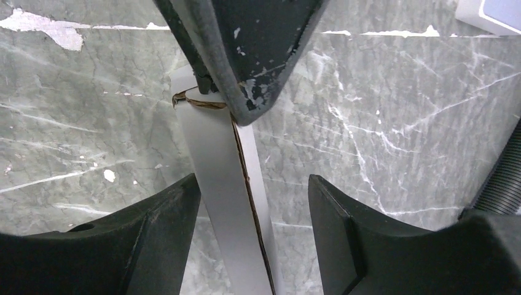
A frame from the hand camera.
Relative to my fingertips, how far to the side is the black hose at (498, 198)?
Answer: 340 mm to the right.
